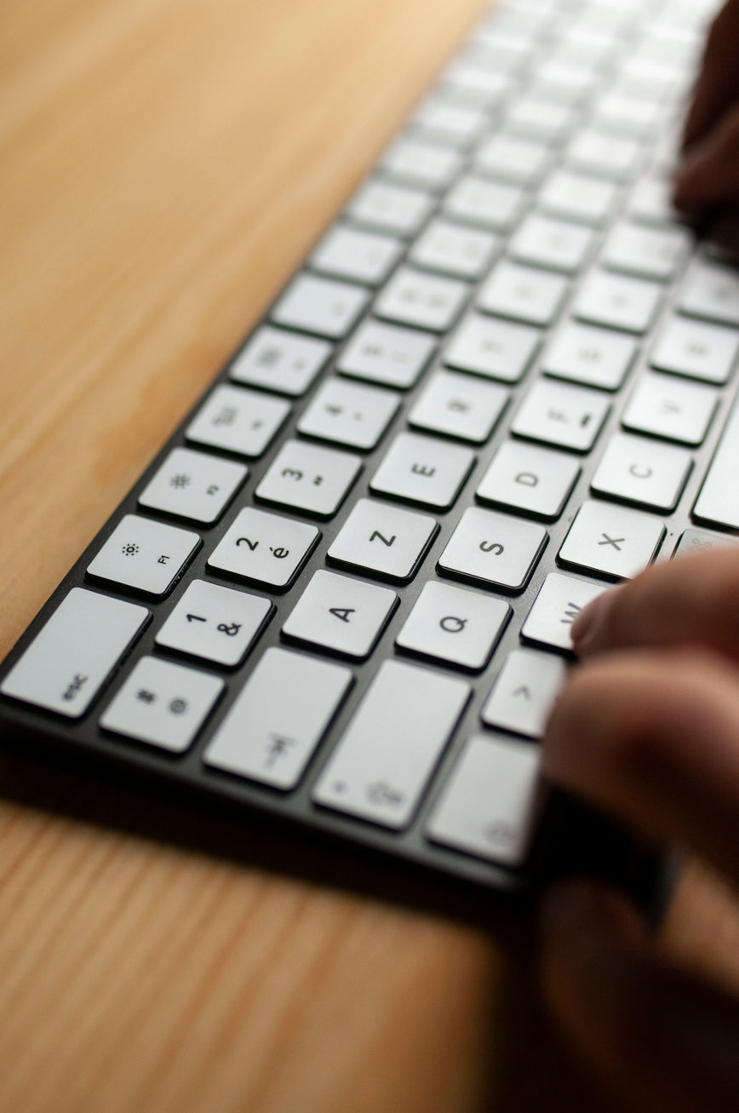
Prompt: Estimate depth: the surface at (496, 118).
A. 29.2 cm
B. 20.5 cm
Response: A

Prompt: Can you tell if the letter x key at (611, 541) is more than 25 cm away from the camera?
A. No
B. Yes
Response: A

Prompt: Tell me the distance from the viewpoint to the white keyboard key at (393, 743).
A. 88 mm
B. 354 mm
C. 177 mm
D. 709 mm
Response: C

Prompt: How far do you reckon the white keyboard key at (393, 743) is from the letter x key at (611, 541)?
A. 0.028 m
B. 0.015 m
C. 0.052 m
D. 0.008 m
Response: C

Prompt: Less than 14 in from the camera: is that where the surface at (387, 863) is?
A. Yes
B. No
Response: A

